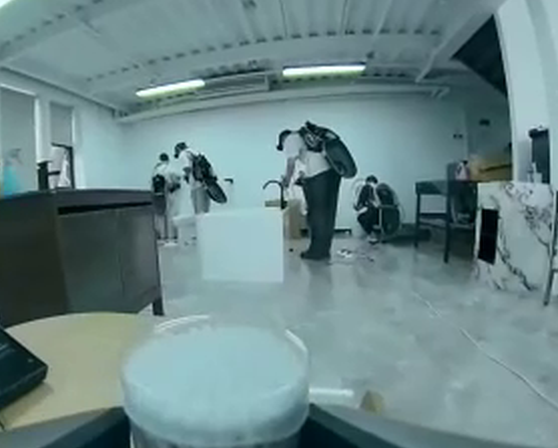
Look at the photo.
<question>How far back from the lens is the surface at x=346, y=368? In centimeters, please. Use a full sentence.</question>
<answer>In camera coordinates, the surface at x=346, y=368 has a depth of 115.4 cm.</answer>
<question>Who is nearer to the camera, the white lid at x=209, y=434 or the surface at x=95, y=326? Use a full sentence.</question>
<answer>Between the white lid at x=209, y=434 and the surface at x=95, y=326, the one that comes first in depth is the white lid at x=209, y=434.</answer>
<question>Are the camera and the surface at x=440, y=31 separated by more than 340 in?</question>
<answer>no</answer>
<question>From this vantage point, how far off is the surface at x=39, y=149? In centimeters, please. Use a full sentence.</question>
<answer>The surface at x=39, y=149 appears at a camera distance of 358.5 cm.</answer>
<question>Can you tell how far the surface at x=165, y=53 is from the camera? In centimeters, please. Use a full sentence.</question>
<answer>The surface at x=165, y=53 is at a depth of 390.1 cm.</answer>
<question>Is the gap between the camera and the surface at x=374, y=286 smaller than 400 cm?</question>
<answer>yes</answer>
